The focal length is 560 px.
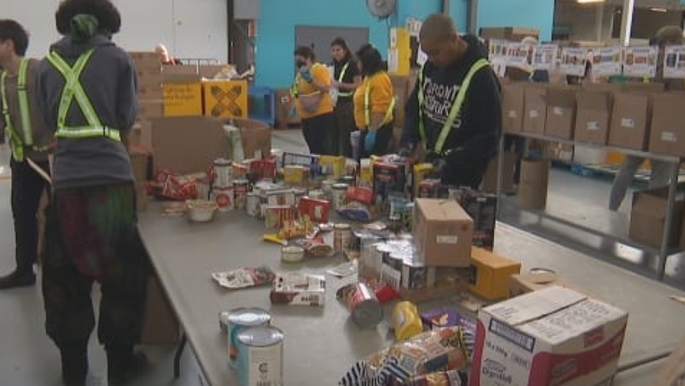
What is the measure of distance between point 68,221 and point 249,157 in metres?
1.19

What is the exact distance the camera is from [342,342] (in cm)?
136

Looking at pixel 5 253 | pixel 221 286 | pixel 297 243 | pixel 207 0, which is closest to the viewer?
pixel 221 286

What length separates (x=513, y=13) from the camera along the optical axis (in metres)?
12.8

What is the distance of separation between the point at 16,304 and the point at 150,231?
1490mm

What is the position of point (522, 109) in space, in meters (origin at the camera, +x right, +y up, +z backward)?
(1.50, 0.70, -4.79)

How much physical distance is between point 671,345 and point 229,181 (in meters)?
1.73

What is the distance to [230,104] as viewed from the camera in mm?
6257

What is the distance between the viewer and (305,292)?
1552mm

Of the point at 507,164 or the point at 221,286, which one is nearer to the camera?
the point at 221,286

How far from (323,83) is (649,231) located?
3103mm

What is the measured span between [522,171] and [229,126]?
9.70ft

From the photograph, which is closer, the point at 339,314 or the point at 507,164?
the point at 339,314

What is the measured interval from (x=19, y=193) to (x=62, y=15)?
150 cm

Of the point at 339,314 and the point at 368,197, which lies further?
the point at 368,197

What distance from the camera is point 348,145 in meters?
6.46

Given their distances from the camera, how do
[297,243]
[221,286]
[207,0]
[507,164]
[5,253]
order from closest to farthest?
1. [221,286]
2. [297,243]
3. [5,253]
4. [507,164]
5. [207,0]

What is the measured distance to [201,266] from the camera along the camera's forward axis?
5.90 feet

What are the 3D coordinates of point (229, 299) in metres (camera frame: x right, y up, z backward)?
(-0.32, -0.30, -1.56)

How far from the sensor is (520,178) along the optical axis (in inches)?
200

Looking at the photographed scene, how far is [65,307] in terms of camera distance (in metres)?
2.16

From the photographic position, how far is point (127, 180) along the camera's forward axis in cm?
208

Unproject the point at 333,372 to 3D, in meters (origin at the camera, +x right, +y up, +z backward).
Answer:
(-0.02, -0.39, -1.23)
